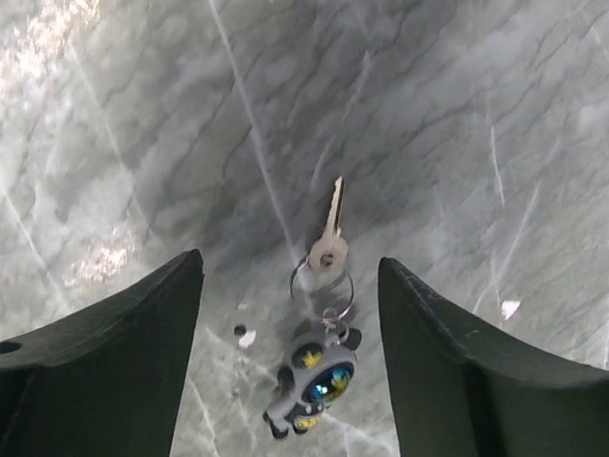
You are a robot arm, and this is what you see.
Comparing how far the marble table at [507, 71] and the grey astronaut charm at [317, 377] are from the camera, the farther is the grey astronaut charm.
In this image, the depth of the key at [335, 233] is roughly 16.6 cm.
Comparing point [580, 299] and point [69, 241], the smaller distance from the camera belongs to point [69, 241].
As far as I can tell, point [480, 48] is 14.3 cm from the camera.
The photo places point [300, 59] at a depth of 13.6 cm.
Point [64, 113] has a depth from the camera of 13.3 cm.
